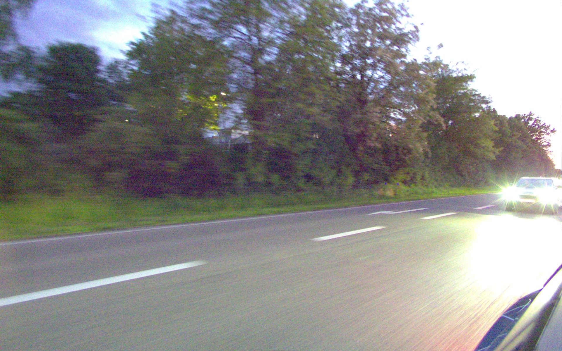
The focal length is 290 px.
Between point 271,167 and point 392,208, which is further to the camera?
point 271,167

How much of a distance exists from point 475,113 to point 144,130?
3446 centimetres

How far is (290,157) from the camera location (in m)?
17.9

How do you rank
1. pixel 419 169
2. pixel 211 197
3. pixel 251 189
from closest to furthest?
pixel 211 197 < pixel 251 189 < pixel 419 169

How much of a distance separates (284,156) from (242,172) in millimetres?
4042

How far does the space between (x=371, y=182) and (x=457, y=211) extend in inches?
415

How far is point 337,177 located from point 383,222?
11.1 m

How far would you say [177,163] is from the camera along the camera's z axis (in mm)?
11847

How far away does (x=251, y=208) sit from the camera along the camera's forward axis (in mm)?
12239

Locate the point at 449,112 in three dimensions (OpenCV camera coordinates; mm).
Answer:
(19747, -6603, 33239)

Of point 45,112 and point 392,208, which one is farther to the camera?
point 45,112

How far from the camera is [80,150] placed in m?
10.7

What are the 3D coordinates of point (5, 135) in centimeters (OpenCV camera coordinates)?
(-923, -120, 987)

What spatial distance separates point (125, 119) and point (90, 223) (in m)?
5.16

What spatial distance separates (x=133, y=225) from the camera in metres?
7.93

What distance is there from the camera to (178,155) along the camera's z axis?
12.0m

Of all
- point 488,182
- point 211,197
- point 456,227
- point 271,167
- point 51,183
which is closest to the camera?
point 456,227

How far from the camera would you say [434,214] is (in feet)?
37.5

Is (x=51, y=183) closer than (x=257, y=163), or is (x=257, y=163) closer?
(x=51, y=183)

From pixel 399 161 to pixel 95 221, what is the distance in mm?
23921

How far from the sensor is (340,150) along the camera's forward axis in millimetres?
22091

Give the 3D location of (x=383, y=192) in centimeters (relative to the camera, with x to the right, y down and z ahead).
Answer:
(744, 136, 2037)

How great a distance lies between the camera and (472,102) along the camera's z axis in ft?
102
